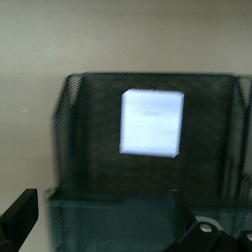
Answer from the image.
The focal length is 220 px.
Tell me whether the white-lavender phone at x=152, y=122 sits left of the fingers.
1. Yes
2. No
2.
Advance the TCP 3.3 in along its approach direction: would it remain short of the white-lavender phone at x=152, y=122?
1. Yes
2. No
1.
